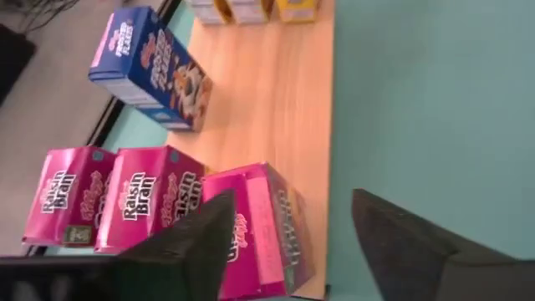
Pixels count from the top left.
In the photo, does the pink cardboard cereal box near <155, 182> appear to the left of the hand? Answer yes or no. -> yes
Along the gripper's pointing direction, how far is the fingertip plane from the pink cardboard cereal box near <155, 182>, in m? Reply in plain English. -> Along the tool axis, the pink cardboard cereal box near <155, 182> sits beyond the tool tip by 0.058 m.
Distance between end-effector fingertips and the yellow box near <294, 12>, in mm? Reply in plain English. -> The distance from the fingertips to the yellow box near <294, 12> is 278 mm.
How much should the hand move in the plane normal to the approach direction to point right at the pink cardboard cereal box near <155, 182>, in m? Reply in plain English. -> Aligning the claw with the pink cardboard cereal box near <155, 182> in the end effector's frame takes 0.083 m left and 0.021 m down.
